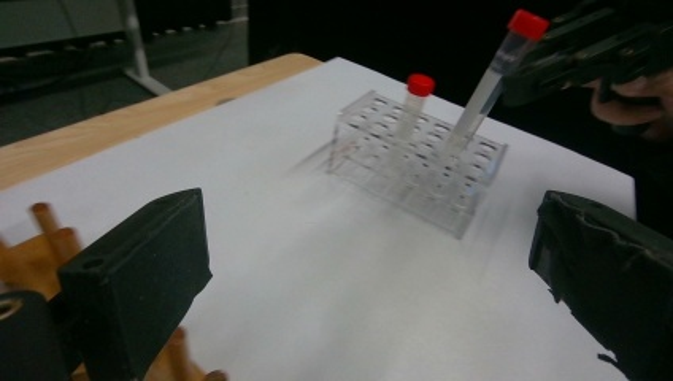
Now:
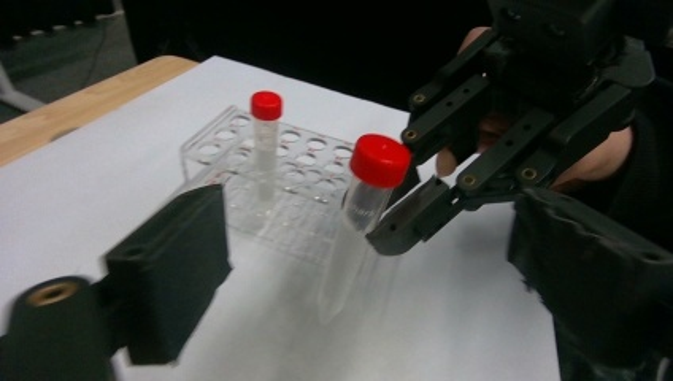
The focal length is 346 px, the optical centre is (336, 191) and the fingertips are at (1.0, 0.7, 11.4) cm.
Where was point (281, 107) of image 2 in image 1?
[432, 87]
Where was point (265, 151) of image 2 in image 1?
[407, 122]
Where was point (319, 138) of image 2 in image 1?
[444, 125]
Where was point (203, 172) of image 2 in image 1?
[350, 134]
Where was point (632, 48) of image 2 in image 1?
out of view
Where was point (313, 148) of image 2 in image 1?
[439, 131]
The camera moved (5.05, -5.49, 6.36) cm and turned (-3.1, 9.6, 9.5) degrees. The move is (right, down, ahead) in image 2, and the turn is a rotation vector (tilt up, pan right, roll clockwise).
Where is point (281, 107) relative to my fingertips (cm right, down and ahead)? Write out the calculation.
Match in image 1: (432, 87)
Lens distortion: small
With the camera's turn undone = (432, 87) rotated by (3.1, -9.6, -9.5) degrees = (354, 60)
Parallax in x = 354 − 281 = 73 px
Pixels from centre = 354 − 336 = 18 px
Depth = (focal length × move right − pixels from centre × move ahead) ÷ parallax = (346 × 5.05 − 18 × 6.36) ÷ 73 = (1747.3 − 114.48) ÷ 73 = 1632.82 ÷ 73 = 22.4 cm
Right of the camera = (x − centre x) × depth ÷ focal length = (281 − 336) × 22.4 ÷ 346 = -3.6 cm
Down from the camera = (y − centre y) × depth ÷ focal length = (107 − 191) × 22.4 ÷ 346 = -5.4 cm
From the fingertips = (right, down, depth) − fingertips = (-3.6, -5.4, 22.4) − (1.0, 0.7, 11.4) = (-4.6, -6.1, 11.0) cm
Between the fingers? no
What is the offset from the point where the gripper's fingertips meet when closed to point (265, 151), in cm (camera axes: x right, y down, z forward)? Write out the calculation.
Match in image 1: (407, 122)
Lens distortion: small
With the camera's turn undone = (407, 122) rotated by (3.1, -9.6, -9.5) degrees = (335, 98)
Parallax in x = 335 − 265 = 70 px
Pixels from centre = 335 − 336 = -1 px
Depth = (focal length × move right − pixels from centre × move ahead) ÷ parallax = (346 × 5.05 − (-1) × 6.36) ÷ 70 = (1747.3 − (-6.36)) ÷ 70 = 1753.66 ÷ 70 = 25.1 cm
Right of the camera = (x − centre x) × depth ÷ focal length = (265 − 336) × 25.1 ÷ 346 = -5.2 cm
Down from the camera = (y − centre y) × depth ÷ focal length = (151 − 191) × 25.1 ÷ 346 = -2.9 cm
From the fingertips = (right, down, depth) − fingertips = (-5.2, -2.9, 25.1) − (1.0, 0.7, 11.4) = (-6.2, -3.6, 13.7) cm
Between the fingers? no
